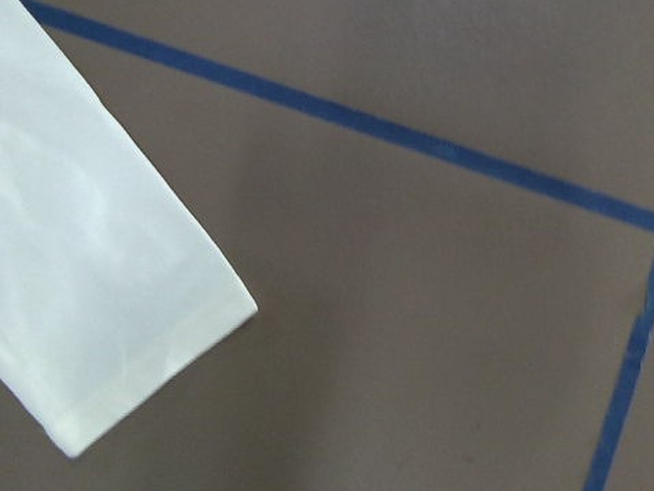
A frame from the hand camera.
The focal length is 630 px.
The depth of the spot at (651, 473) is 30.8 centimetres.
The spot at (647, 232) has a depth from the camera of 31.0 centimetres.
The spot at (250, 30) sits 31.5 centimetres from the camera.
